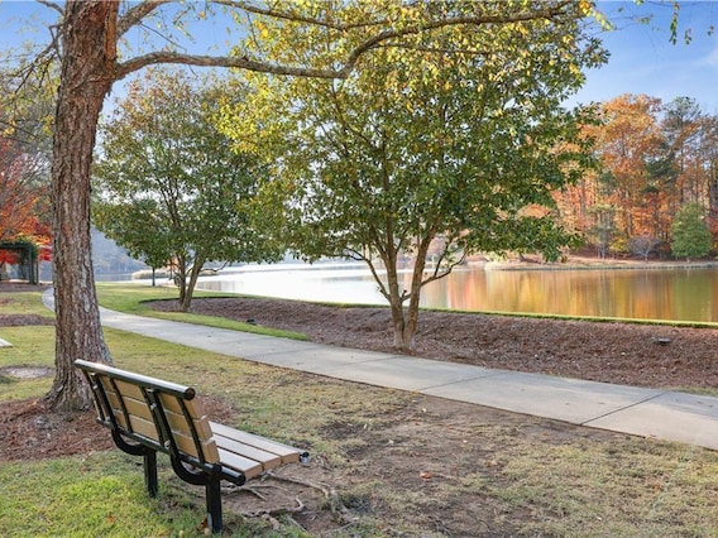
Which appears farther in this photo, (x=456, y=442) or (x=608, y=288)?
(x=608, y=288)

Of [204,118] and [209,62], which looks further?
[204,118]

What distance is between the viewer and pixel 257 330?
12796 mm

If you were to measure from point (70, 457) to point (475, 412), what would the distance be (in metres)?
3.66

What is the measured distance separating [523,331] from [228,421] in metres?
8.47

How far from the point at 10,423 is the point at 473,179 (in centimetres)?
700

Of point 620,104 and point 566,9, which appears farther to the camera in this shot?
point 620,104

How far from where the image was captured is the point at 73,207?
5.56m

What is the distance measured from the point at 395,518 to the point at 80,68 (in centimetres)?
492

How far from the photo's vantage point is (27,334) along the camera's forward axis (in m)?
11.8

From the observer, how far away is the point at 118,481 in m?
3.87

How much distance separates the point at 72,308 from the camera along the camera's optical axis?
554 cm

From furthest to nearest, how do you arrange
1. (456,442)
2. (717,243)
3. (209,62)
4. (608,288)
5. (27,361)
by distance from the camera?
(717,243) → (608,288) → (27,361) → (209,62) → (456,442)

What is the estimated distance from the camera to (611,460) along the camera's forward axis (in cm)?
428

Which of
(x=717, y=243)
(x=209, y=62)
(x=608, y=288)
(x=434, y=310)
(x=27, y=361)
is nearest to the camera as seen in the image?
(x=209, y=62)

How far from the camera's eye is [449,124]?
30.6ft

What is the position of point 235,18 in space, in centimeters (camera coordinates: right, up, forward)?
(-149, 303, 691)

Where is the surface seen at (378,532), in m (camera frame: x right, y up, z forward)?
(0.11, -1.46, 3.18)

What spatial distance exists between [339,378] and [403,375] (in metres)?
0.86

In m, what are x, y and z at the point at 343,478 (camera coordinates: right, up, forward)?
(-0.11, -1.46, 4.01)

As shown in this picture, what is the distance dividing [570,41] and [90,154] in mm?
6793

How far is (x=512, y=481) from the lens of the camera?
12.8 ft

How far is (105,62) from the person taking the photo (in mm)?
5533
